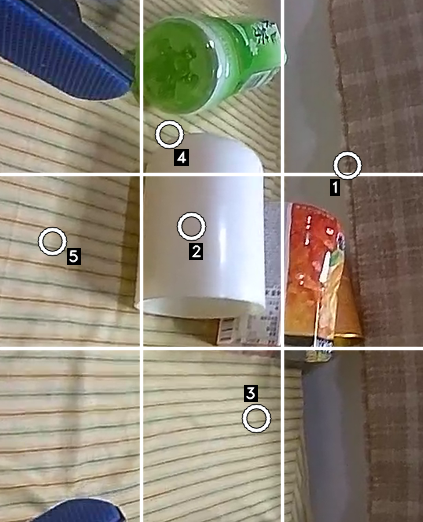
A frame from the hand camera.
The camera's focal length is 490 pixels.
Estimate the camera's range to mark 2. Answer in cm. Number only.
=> 24.8
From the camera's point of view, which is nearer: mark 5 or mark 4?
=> mark 5
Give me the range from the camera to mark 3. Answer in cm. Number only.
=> 36.0
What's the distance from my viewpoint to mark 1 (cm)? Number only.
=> 41.1
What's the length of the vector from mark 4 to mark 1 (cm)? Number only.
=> 17.2
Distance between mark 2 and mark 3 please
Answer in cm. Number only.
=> 18.4
